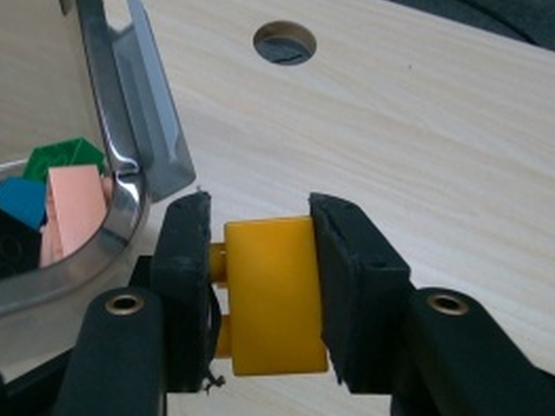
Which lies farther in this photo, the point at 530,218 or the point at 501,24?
the point at 501,24

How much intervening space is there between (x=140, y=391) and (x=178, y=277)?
0.024 metres

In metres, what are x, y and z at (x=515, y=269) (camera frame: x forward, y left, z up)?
(0.294, -0.141, -0.037)

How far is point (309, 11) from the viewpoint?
0.382 m

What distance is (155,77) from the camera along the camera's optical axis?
165 mm

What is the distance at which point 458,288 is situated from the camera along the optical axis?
0.929 feet

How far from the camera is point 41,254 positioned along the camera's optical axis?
0.221 meters

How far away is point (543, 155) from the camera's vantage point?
339mm

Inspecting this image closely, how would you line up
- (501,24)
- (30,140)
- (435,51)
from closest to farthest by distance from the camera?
(30,140), (435,51), (501,24)

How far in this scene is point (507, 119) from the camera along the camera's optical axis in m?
0.350

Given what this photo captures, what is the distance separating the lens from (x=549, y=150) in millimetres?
341

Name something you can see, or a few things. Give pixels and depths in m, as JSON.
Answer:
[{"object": "yellow plastic block", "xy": [277, 300], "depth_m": 0.093}]

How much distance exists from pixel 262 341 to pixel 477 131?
0.299 meters

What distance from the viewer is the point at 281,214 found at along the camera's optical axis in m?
0.290

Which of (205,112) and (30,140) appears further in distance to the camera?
(205,112)

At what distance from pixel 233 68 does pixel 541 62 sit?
24.2 centimetres

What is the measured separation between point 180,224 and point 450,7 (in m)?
1.536

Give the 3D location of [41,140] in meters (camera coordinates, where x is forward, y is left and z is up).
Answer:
(0.277, 0.152, 0.043)
